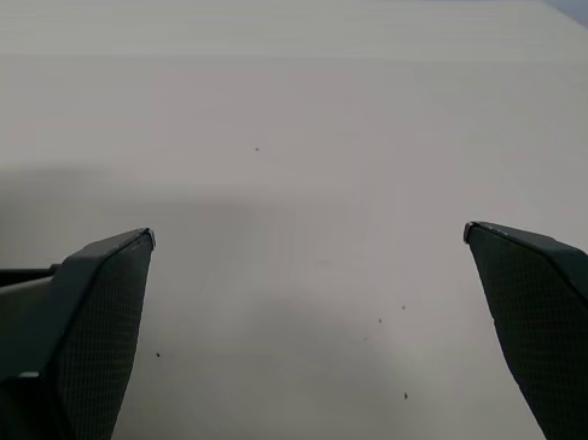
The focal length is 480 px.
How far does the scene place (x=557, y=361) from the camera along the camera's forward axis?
77mm

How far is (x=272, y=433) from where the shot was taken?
124 mm

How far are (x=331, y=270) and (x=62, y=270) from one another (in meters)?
0.115

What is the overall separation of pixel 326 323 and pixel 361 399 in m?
0.029

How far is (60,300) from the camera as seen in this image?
0.214ft

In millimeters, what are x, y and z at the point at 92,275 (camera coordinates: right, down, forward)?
(-31, 8, 71)

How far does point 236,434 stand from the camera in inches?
4.70

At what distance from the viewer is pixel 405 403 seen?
133 millimetres

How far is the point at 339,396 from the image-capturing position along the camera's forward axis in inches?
5.37

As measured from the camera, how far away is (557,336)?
0.077 metres

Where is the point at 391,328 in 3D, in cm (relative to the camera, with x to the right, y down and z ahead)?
(3.1, 3.5, 15.7)

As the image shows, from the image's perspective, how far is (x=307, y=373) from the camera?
0.141 meters

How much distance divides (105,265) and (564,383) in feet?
0.241

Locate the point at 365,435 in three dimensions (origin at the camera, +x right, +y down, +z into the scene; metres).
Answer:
(0.018, 0.056, 0.126)

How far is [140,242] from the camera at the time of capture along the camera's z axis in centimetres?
9.5
